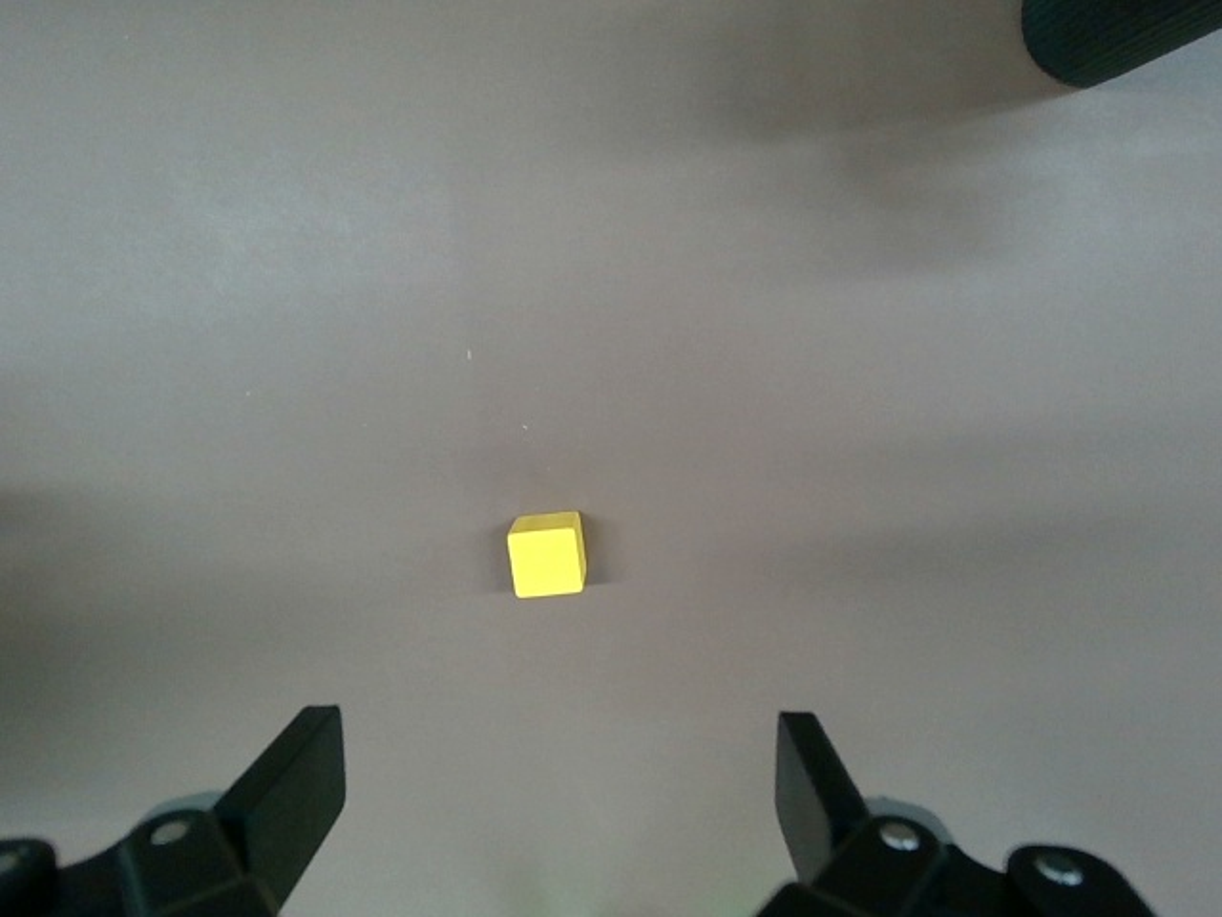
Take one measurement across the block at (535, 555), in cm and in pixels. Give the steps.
True size: about 5.6 cm
Edges: (508, 559), (585, 550)
Size in pixels = sqrt((585 - 508)^2 + (559 - 550)^2) = 78 px
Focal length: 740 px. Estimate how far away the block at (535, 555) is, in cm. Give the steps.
Distance from the camera = focal length * true size / size in pixels = 740 * 5.6 / 78 = 53.1 cm
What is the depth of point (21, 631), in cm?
60.9
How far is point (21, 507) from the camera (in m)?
0.59
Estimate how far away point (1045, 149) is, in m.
0.52
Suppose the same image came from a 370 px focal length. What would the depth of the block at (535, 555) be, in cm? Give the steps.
Distance from the camera = focal length * true size / size in pixels = 370 * 5.6 / 78 = 26.6 cm
